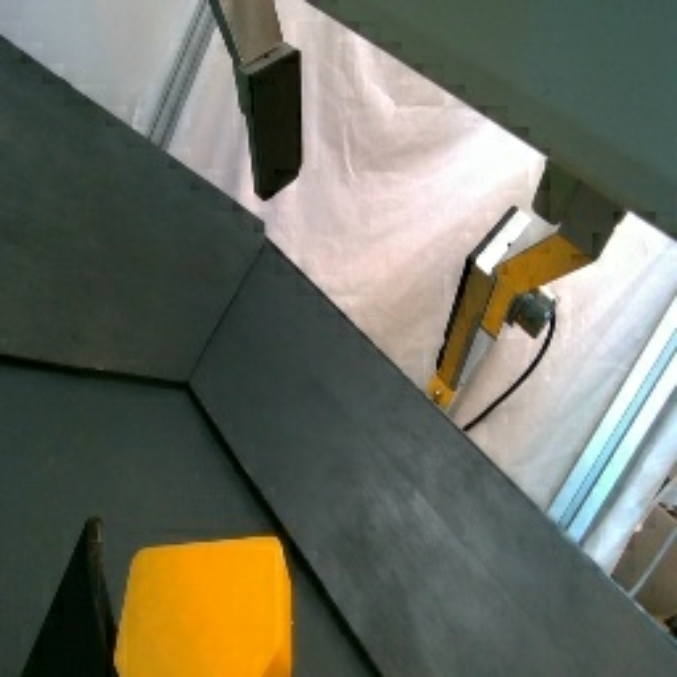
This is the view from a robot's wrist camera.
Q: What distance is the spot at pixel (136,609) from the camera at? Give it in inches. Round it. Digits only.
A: 6
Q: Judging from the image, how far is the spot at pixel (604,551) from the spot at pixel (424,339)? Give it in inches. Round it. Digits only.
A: 11
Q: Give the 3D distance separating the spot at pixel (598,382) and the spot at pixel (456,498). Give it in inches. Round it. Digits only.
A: 9
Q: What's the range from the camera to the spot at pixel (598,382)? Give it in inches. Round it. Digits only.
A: 19
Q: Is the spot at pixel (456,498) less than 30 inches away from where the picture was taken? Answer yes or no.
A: Yes.
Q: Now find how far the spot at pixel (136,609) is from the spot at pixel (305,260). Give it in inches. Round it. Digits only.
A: 23
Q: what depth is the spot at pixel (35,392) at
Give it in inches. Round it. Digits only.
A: 13
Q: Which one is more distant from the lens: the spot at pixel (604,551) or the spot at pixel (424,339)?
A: spot at pixel (424,339)
